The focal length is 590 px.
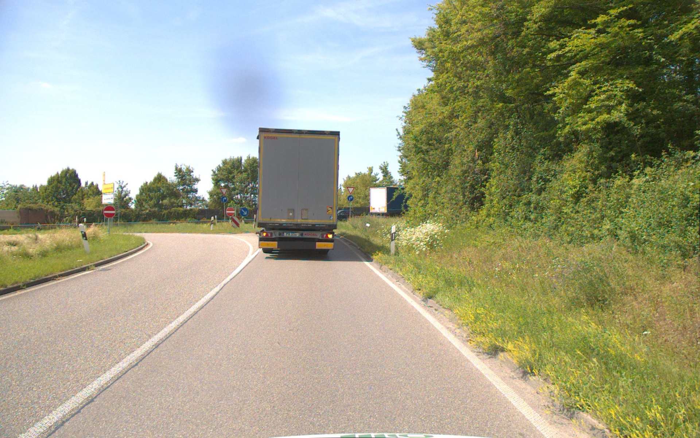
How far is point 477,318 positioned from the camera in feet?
23.6

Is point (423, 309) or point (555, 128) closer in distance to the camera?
point (423, 309)

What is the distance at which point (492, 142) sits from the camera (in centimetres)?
2256

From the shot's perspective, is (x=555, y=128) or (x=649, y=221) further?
(x=555, y=128)

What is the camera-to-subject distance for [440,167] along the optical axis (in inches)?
1271

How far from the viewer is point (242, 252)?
2220cm

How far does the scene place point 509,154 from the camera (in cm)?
1891

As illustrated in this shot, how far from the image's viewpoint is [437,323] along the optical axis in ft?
27.7

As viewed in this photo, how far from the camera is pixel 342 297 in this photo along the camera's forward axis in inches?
419

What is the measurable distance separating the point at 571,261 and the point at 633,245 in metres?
1.16

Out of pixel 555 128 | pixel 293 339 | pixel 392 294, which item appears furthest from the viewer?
pixel 555 128

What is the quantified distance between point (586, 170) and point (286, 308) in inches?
310

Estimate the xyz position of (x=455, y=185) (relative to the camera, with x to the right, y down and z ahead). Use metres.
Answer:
(4.29, -1.21, 25.19)

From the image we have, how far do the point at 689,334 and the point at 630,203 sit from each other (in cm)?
463

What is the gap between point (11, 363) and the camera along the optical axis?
6049mm

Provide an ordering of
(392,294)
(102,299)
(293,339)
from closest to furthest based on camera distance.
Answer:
(293,339), (102,299), (392,294)

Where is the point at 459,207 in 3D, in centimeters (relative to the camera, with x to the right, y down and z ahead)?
(431, -30, 2441)

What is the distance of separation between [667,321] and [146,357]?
6.47 meters

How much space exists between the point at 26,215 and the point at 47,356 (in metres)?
57.8

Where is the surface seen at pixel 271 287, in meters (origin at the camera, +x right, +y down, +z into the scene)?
(-1.72, 1.41, 12.10)

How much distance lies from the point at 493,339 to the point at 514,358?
0.96m

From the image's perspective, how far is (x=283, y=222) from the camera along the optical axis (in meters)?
18.4

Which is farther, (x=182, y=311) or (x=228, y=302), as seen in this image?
(x=228, y=302)
